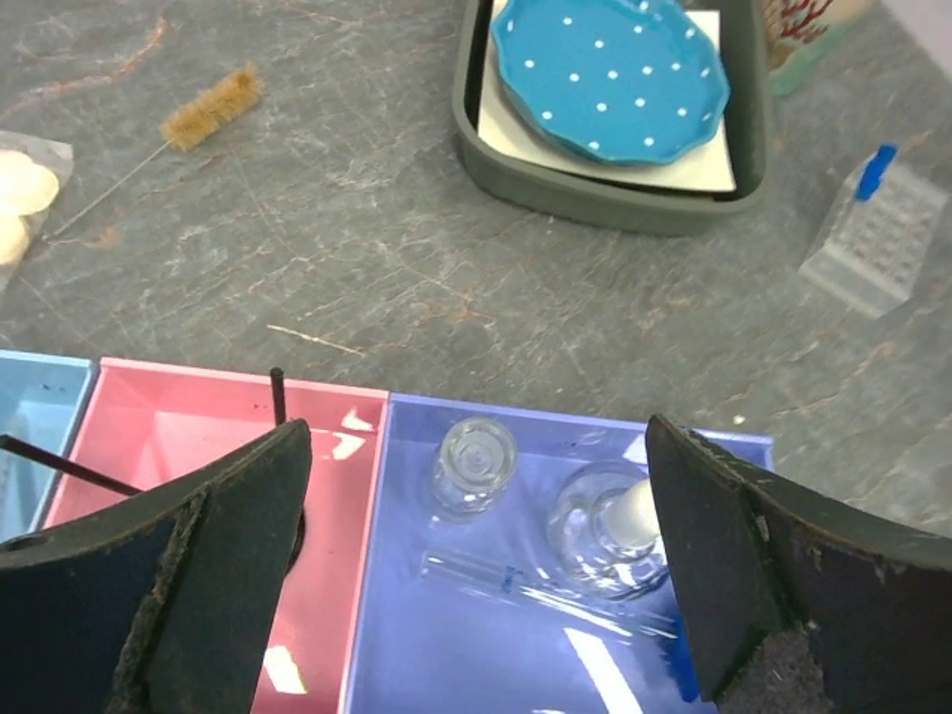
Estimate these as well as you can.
Q1. Tell me the distance between the camera and the bristle brush at (194, 122).
A1. Maybe 43.6 cm.

Q2. In this wrist-cam shot, is the bristle brush at (194, 122) right of the fingers?
A2. nope

Q3. How far apart sideways are the gripper tips and the blue dotted plate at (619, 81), and in what direction?
A3. Approximately 11.3 cm to the right.

Q4. Approach-axis distance from fingertips to the blue dotted plate, please.
A4. Still 39.7 cm.

